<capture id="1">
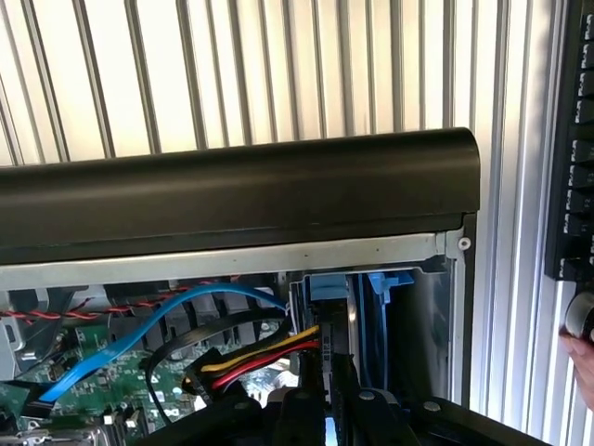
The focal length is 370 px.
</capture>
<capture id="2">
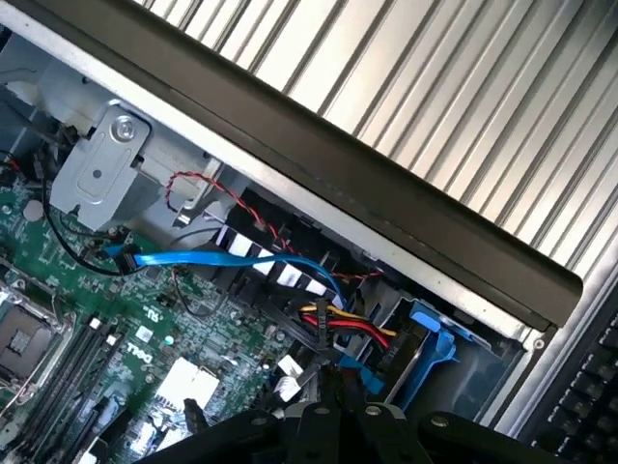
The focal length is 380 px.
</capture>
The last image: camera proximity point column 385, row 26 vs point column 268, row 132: point column 268, row 132
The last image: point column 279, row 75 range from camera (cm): 36.5
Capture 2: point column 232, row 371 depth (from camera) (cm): 35.1
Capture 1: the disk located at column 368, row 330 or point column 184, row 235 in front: point column 184, row 235
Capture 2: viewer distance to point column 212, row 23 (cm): 36.4
